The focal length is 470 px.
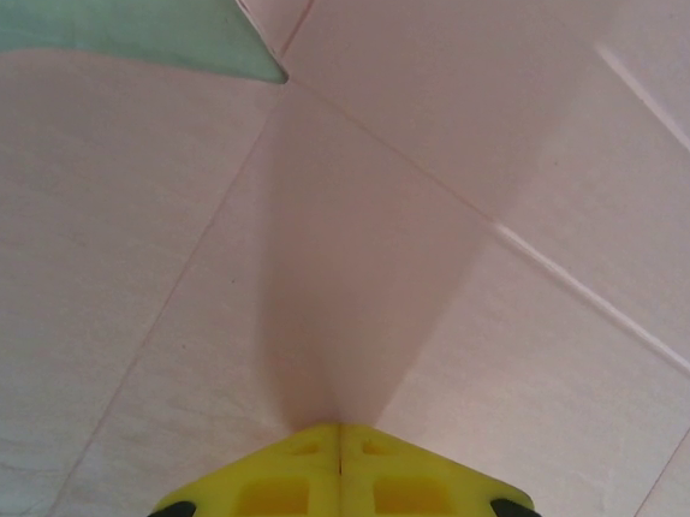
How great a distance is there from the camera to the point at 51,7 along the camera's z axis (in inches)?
2.55

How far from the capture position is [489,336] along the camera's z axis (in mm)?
102

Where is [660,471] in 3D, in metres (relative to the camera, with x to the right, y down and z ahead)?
(0.089, 0.060, 0.132)

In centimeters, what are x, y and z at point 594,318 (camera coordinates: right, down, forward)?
(5.9, 1.4, 11.1)

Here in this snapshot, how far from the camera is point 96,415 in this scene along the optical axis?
77 millimetres

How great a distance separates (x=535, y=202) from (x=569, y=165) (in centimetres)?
1.1

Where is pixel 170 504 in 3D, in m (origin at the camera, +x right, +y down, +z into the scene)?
(-0.024, 0.033, 0.062)

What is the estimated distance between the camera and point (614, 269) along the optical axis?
11.0 centimetres

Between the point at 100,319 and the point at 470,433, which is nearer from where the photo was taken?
the point at 100,319

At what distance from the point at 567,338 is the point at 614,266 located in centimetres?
2.0

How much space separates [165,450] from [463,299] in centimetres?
6.4

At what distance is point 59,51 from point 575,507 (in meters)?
0.150

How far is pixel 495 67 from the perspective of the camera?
0.089m

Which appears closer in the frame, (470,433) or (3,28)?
(3,28)

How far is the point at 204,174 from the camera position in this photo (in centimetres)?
7.6

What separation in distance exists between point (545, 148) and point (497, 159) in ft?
0.039

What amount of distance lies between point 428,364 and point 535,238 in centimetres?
3.5

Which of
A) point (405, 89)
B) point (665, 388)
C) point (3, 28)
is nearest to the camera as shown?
point (3, 28)

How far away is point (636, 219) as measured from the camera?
10.9cm

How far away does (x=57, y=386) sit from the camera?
74mm

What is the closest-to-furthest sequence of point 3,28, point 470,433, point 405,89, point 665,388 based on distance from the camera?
1. point 3,28
2. point 405,89
3. point 470,433
4. point 665,388

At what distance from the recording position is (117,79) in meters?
0.069
